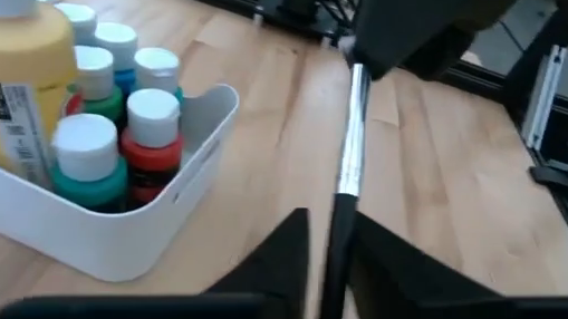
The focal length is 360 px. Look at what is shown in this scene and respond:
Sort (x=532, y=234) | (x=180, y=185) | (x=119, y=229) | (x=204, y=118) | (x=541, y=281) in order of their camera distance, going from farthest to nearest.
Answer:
(x=532, y=234) → (x=541, y=281) → (x=204, y=118) → (x=180, y=185) → (x=119, y=229)

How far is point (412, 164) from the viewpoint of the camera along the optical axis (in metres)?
0.395

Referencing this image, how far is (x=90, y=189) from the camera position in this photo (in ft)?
0.586

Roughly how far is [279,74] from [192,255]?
0.902 feet

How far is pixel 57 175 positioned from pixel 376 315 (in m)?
0.168

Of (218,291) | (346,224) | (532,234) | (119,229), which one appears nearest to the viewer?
(218,291)

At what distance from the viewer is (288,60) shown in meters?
0.488

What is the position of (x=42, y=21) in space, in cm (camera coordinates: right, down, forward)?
(-10.3, -5.9, 15.7)

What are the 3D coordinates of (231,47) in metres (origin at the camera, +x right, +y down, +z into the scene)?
(-0.068, -0.146, 0.474)

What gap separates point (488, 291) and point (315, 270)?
21.8cm

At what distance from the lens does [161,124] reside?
0.194 meters

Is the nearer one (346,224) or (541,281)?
(346,224)

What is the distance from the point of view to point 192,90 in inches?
15.28

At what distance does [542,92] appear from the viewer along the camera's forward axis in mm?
504

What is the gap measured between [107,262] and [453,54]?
0.219 m

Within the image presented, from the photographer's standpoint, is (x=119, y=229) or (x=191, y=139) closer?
(x=119, y=229)

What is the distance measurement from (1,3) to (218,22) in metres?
0.394

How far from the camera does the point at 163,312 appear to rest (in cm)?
3.5

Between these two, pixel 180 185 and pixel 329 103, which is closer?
pixel 180 185

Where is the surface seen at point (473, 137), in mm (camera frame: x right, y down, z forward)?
(253, -29, 473)

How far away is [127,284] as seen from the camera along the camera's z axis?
22.6 centimetres

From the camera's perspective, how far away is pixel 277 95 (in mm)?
422

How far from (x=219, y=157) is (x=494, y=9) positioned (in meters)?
0.201
